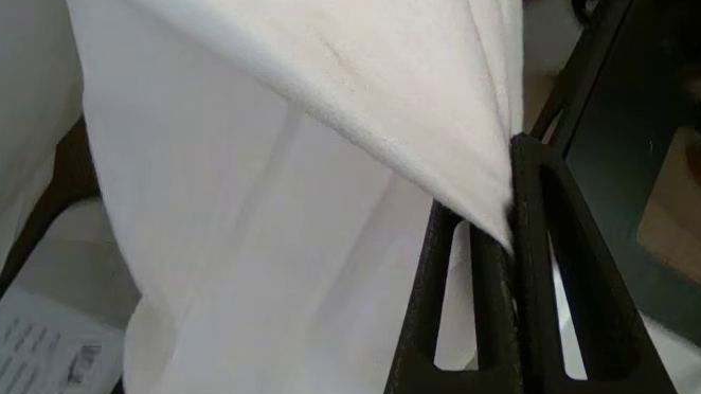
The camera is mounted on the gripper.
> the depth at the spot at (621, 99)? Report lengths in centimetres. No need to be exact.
~28 cm
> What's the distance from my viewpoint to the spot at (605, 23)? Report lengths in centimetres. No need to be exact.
~29 cm
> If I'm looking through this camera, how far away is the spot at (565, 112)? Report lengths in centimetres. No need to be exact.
~28 cm
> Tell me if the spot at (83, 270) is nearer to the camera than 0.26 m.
Nope
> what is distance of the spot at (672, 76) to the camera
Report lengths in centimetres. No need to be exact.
~29 cm
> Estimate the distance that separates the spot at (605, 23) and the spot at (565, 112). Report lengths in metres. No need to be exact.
~0.04 m
